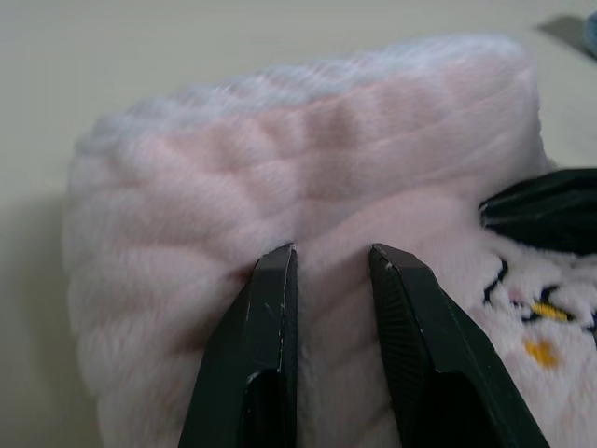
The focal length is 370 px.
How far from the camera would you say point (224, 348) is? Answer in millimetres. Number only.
62

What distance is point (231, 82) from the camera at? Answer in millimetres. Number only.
108

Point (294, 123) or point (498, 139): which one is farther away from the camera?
point (498, 139)

